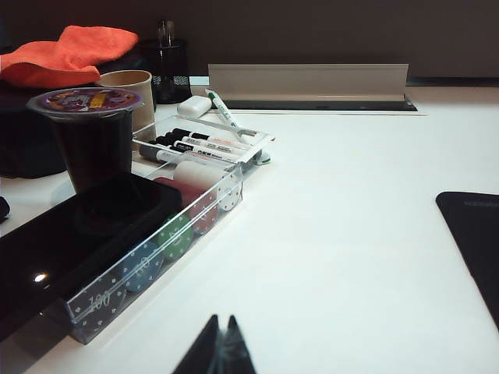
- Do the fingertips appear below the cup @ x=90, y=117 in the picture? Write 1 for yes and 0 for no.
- 1.
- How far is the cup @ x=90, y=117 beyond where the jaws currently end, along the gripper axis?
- 8.3 inches.
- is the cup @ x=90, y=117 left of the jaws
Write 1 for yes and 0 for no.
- 1
